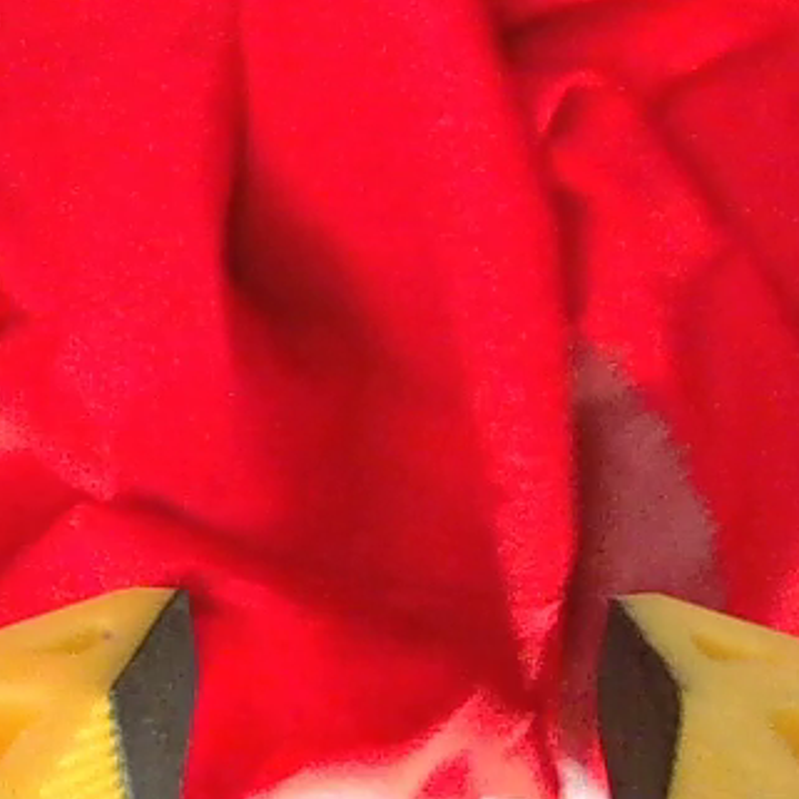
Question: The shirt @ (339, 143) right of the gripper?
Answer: No

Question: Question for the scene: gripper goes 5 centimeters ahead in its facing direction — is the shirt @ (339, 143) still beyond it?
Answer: Yes

